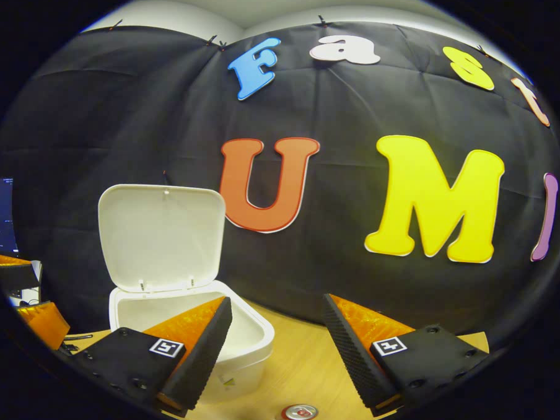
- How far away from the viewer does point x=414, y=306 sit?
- 44 centimeters
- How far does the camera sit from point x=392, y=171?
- 50 centimeters
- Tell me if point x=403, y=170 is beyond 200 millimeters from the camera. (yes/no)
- yes
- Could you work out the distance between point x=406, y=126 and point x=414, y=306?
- 62 centimeters
